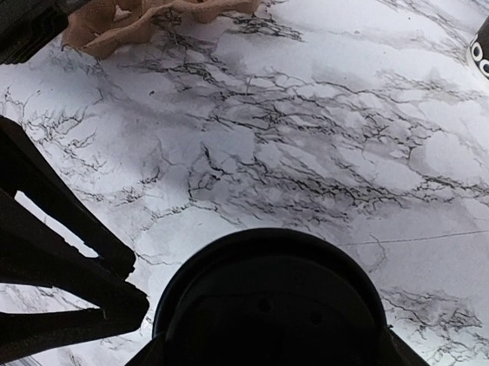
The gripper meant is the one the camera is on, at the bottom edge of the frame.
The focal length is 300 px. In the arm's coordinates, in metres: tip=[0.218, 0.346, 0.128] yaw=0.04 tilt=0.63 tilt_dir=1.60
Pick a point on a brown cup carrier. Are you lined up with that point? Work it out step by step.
Brown cup carrier: pixel (115, 21)
Where the gripper would land, going straight down: (274, 350)
Error right in the image ≈ -0.161 m
Error up in the image ≈ 0.264 m
Image right, in the arm's axes = (cos(yaw), sin(yaw)) = (cos(0.04), sin(0.04)) = (0.999, 0.040)
Image up, in the arm's axes = (-sin(yaw), cos(yaw)) = (-0.040, 0.999)
Move = error right · image right + error up · image up = -0.161 · (0.999, 0.040) + 0.264 · (-0.040, 0.999) = (-0.171, 0.257) m
Goal = tip + move = (0.218, 0.346) + (-0.171, 0.257) = (0.047, 0.603) m
Length of the move = √((-0.171)² + 0.257²) = 0.309 m
Lined up (within 0.02 m)? 0.309 ≥ 0.02, so no
